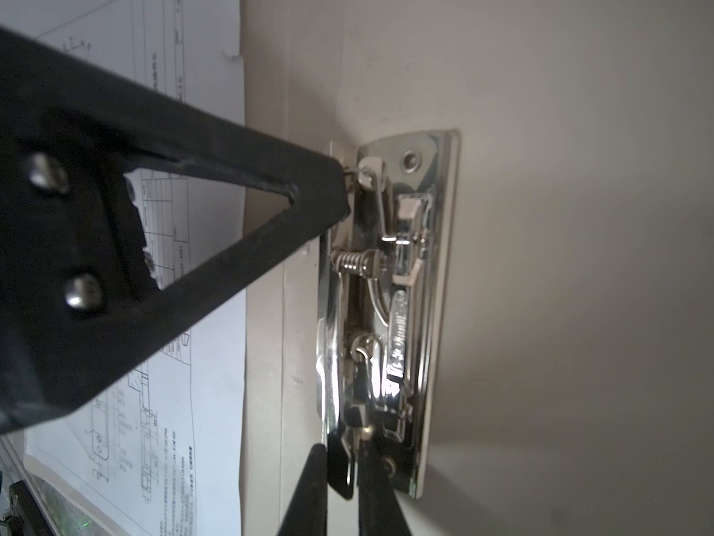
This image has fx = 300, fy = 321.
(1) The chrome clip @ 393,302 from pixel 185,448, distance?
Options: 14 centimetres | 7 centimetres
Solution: 14 centimetres
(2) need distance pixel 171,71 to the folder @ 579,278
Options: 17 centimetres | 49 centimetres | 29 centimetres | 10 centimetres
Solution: 17 centimetres
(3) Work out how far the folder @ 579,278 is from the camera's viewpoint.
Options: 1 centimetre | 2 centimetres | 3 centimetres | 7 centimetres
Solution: 7 centimetres
